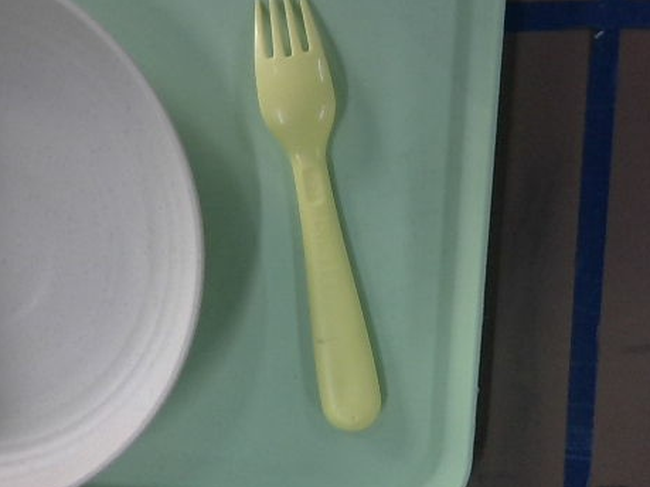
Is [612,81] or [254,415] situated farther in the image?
[254,415]

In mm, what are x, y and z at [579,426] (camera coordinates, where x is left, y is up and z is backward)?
(-94, -68, -238)

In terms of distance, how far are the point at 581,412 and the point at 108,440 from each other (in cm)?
17.1

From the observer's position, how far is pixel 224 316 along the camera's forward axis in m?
0.244

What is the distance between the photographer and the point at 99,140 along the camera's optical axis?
0.236 metres

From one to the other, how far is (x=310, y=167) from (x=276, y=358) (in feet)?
0.237

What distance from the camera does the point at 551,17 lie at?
0.222 metres

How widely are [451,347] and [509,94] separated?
91 millimetres

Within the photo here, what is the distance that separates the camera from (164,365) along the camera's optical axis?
0.229 meters

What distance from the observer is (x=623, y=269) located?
0.230 m

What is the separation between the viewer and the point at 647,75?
0.727 feet

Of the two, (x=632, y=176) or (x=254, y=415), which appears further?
(x=254, y=415)

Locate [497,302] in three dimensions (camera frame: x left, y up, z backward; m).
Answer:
(-0.062, -0.021, -0.236)

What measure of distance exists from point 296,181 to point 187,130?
0.044 metres

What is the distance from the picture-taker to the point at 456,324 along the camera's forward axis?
233mm

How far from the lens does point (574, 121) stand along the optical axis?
226 mm

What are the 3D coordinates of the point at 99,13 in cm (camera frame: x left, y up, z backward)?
(7.9, 8.1, -23.6)

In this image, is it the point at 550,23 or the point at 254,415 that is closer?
the point at 550,23

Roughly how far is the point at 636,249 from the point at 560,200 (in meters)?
0.032

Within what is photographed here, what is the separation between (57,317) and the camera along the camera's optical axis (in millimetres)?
248

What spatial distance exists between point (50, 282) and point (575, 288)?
19.2 cm
